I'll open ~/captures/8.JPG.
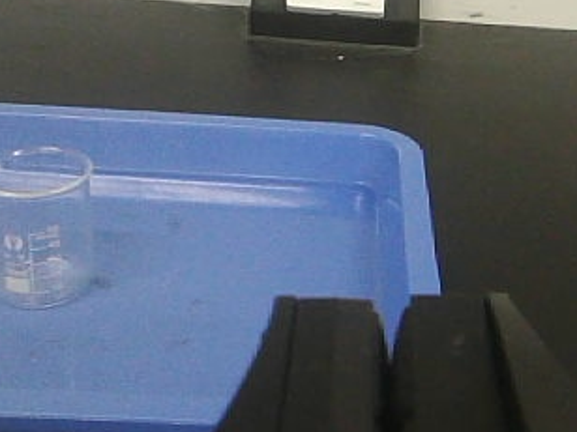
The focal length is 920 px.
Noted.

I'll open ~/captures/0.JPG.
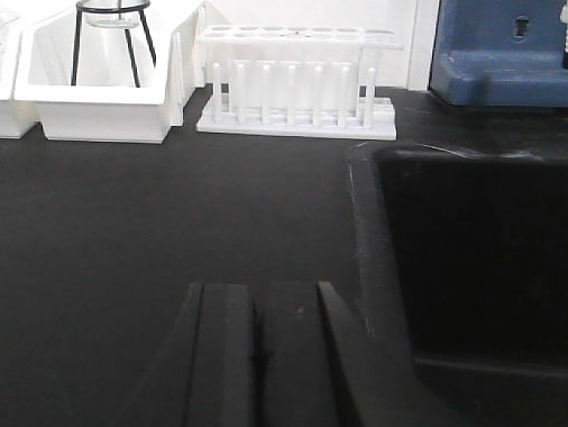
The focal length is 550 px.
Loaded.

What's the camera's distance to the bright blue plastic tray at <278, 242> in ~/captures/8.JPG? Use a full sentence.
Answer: Measured from the camera, the bright blue plastic tray at <278, 242> in ~/captures/8.JPG is 0.504 m away.
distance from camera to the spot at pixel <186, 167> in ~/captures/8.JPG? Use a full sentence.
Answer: The range from the camera to the spot at pixel <186, 167> in ~/captures/8.JPG is 0.562 m.
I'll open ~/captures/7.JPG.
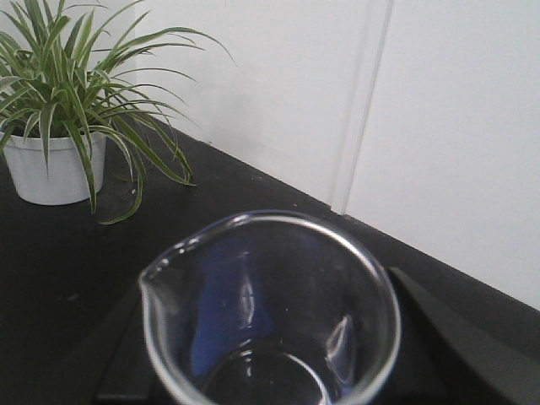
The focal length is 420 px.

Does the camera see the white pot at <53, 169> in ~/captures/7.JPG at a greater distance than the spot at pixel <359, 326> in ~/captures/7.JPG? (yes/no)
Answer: yes
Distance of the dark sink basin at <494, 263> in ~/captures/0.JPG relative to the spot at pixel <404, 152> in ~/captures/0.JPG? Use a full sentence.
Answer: As the crow flies, the spot at pixel <404, 152> in ~/captures/0.JPG to the dark sink basin at <494, 263> in ~/captures/0.JPG is 0.159 m.
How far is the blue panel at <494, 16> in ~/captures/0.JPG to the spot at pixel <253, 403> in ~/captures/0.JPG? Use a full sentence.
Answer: A string stretched from the blue panel at <494, 16> in ~/captures/0.JPG to the spot at pixel <253, 403> in ~/captures/0.JPG would measure 0.705 m.
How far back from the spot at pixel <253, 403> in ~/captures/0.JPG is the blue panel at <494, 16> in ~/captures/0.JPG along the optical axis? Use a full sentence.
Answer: The extra depth of the blue panel at <494, 16> in ~/captures/0.JPG over the spot at pixel <253, 403> in ~/captures/0.JPG is 0.599 m.
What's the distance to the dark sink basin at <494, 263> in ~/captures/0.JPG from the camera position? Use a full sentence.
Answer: The estimated depth of the dark sink basin at <494, 263> in ~/captures/0.JPG from the camera is 0.603 m.
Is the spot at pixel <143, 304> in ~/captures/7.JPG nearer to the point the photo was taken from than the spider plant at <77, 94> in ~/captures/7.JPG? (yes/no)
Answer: yes
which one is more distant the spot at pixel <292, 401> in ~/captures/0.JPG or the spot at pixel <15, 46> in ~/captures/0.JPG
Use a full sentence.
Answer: Given the spot at pixel <292, 401> in ~/captures/0.JPG and the spot at pixel <15, 46> in ~/captures/0.JPG, the farther one from the lens is the spot at pixel <15, 46> in ~/captures/0.JPG.
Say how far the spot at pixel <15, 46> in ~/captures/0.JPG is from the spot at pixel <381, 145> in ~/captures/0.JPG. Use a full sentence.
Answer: The Euclidean distance from the spot at pixel <15, 46> in ~/captures/0.JPG to the spot at pixel <381, 145> in ~/captures/0.JPG measures 0.400 m.
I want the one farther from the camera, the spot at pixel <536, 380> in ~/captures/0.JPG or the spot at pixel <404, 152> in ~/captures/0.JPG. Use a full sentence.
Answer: As for the spot at pixel <536, 380> in ~/captures/0.JPG and the spot at pixel <404, 152> in ~/captures/0.JPG, the farther away is the spot at pixel <536, 380> in ~/captures/0.JPG.
